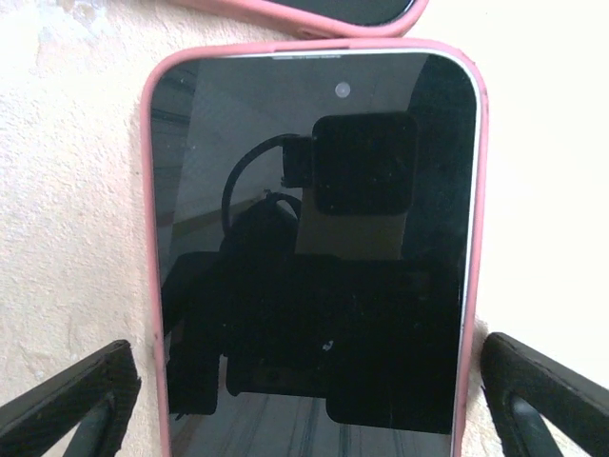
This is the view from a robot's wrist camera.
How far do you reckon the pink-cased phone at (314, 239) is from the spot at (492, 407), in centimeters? Estimated: 6.0 cm.
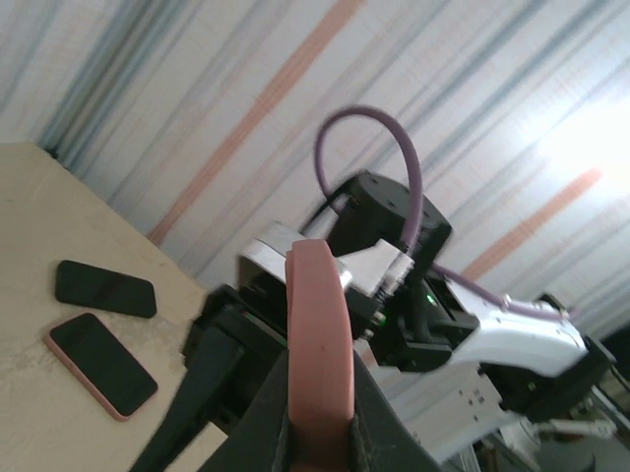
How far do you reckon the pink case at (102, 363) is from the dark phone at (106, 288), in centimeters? Estimated: 12.9 cm.
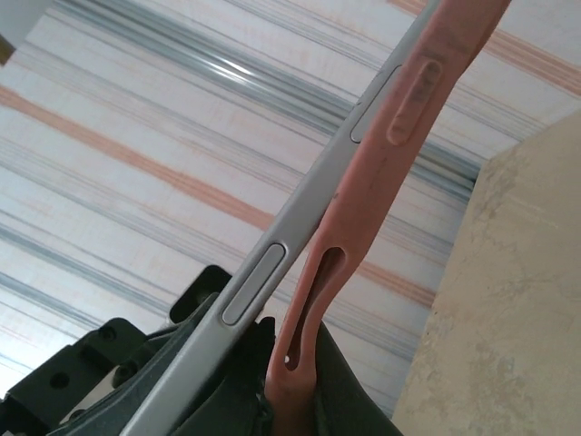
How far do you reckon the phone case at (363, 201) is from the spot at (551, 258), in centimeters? Estimated: 44.3 cm.
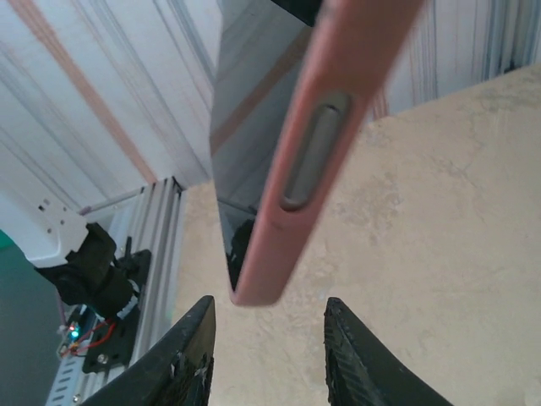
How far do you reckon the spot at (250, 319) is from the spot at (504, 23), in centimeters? Estimated: 67.9 cm.
